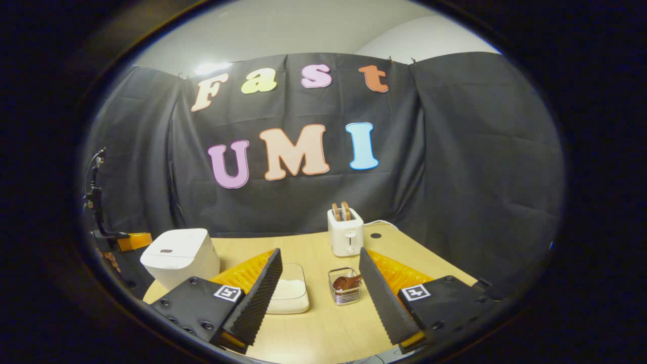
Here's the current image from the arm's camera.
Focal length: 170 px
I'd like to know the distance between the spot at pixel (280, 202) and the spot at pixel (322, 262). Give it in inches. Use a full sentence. The segment joining the spot at pixel (280, 202) and the spot at pixel (322, 262) has a length of 18.7 inches.
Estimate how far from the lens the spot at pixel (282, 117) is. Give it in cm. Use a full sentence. Along the camera's viewing axis, the spot at pixel (282, 117) is 83.9 centimeters out.
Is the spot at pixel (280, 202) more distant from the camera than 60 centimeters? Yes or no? yes
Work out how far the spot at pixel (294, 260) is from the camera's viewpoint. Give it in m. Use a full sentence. From the viewpoint of this photo, the spot at pixel (294, 260) is 0.606 meters away.
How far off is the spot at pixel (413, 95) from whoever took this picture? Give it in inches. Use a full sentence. Relative to the camera, the spot at pixel (413, 95) sits at a depth of 36.1 inches.
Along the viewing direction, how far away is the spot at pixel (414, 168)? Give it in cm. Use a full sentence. Relative to the camera, the spot at pixel (414, 168) sits at a depth of 94.2 centimeters.
